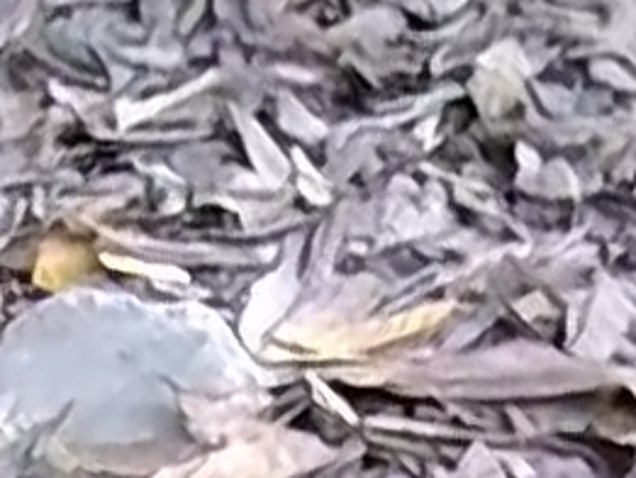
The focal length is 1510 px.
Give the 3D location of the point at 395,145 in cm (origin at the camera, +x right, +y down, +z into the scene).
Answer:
(5.7, -6.8, 111.0)

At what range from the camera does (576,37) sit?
48.28 inches

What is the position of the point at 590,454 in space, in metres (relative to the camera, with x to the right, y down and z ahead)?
(0.148, 0.116, 0.807)

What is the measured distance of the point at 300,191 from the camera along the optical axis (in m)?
1.032

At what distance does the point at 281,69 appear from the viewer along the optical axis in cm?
117.7

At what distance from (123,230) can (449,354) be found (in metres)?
0.237

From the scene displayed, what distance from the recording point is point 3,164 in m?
1.094

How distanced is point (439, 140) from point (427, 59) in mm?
87

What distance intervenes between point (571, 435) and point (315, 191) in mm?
290

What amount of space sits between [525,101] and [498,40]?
0.099 m

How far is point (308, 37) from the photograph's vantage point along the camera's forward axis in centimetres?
123.0

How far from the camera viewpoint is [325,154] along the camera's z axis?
1.087 m

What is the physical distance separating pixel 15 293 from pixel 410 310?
9.93 inches

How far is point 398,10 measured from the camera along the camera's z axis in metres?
1.268

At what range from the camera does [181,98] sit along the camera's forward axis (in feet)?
3.843

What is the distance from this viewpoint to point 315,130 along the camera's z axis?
3.694 ft

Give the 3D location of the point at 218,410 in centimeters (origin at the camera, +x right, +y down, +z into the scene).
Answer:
(-5.6, 9.6, 83.7)

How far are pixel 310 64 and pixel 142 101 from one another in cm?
13.3
